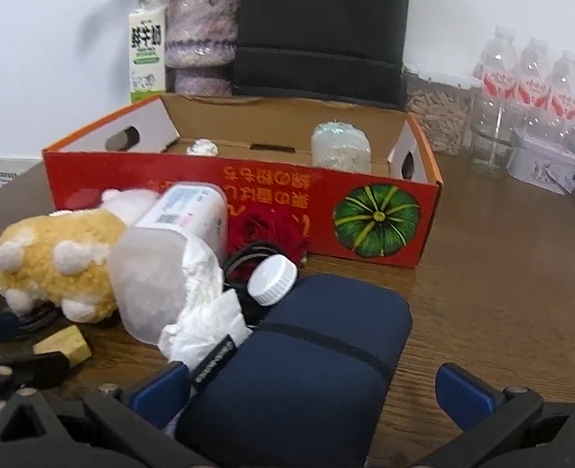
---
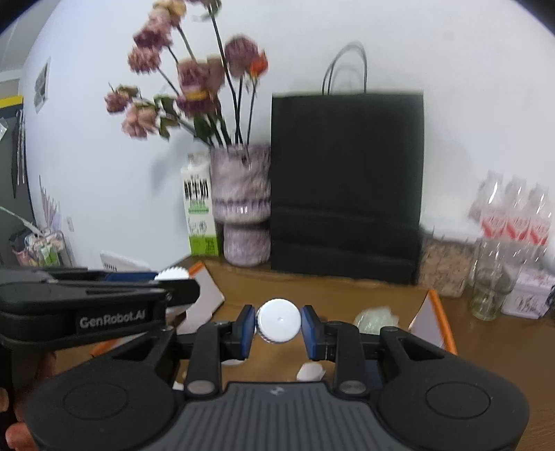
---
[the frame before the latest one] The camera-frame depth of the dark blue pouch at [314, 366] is 0.15 meters.
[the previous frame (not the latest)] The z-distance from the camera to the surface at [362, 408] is 0.13 meters.
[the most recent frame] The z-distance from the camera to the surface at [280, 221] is 0.46 meters.
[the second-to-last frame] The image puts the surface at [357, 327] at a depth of 0.17 meters.
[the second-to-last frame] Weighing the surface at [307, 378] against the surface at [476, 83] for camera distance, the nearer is the surface at [307, 378].
